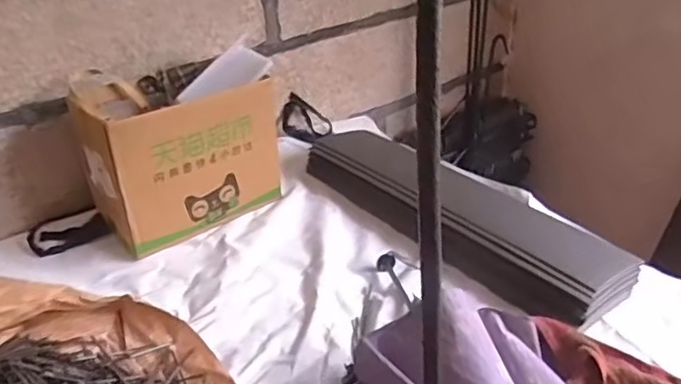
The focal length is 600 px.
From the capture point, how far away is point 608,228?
1.805m

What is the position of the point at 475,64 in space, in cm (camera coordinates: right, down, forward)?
(31.4, -29.9, 140.8)

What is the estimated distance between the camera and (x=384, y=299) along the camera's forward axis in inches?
33.91

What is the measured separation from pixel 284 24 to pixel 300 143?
9.71 inches

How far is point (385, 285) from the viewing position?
2.995 feet

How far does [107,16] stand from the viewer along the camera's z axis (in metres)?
1.002

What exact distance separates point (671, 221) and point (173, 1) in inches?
54.67

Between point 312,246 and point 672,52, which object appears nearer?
point 312,246

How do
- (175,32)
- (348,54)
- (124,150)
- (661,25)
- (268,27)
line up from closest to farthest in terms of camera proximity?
(124,150) < (175,32) < (268,27) < (348,54) < (661,25)

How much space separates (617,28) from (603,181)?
0.440 m

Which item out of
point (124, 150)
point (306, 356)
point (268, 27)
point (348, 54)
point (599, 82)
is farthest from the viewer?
point (599, 82)

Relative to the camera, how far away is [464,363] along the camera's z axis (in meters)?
0.633

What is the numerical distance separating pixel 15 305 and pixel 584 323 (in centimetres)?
76.4

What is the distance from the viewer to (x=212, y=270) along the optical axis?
0.937m

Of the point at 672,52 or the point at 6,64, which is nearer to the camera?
the point at 6,64

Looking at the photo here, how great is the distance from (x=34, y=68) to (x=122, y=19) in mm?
165

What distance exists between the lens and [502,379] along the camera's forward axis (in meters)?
0.636

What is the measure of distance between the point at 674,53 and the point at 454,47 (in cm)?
53.6

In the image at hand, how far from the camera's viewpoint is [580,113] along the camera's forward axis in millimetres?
1797

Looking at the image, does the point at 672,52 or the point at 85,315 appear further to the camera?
the point at 672,52

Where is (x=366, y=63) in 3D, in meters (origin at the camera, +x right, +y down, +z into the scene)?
(0.060, -0.298, 1.395)

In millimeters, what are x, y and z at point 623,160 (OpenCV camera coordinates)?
(799, -87, 1701)

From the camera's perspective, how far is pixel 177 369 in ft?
2.475
